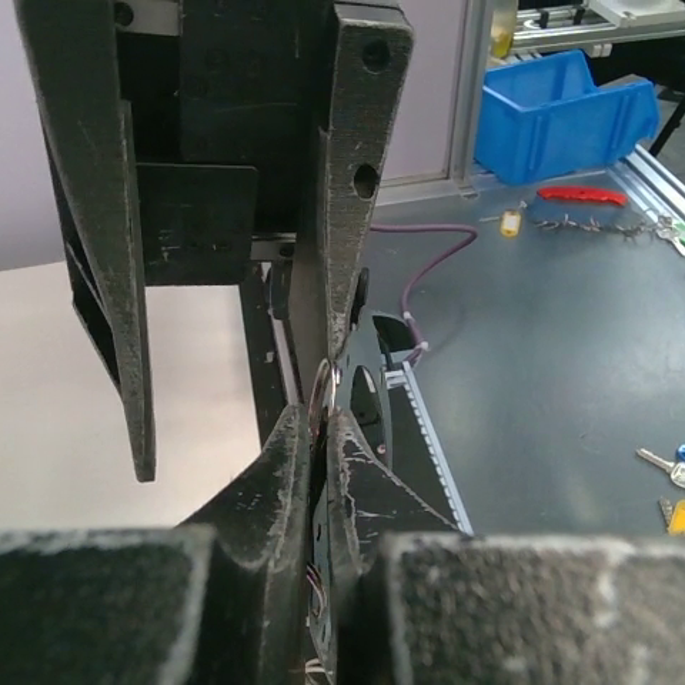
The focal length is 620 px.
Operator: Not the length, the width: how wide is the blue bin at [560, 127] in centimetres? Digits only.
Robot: 24.0
